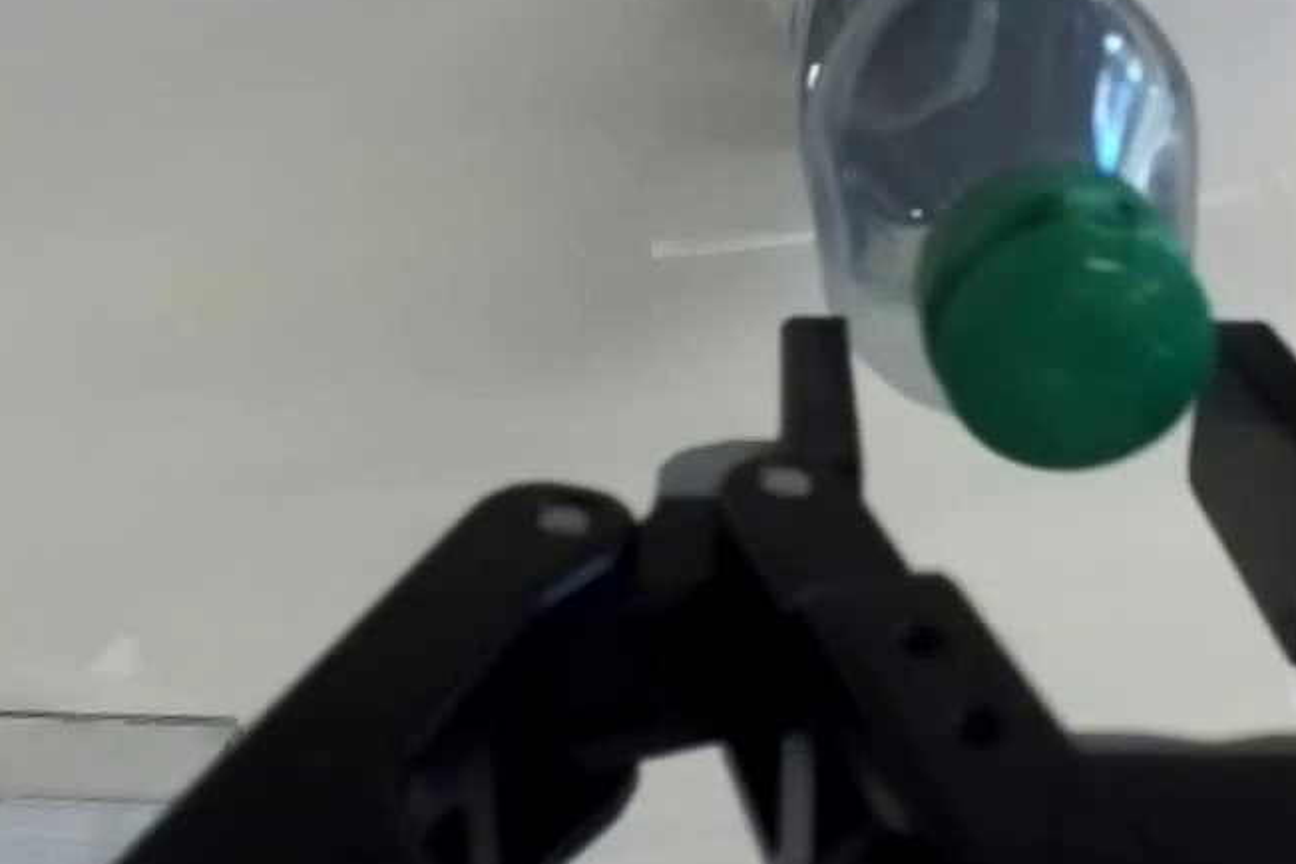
The green cap seen at column 1070, row 335 — how wide is it in reality? No need to be exact.
Answer: Maybe 3 cm.
please estimate depth for the green cap seen at column 1070, row 335
No need to be exact.
Answer: 15 cm or so.
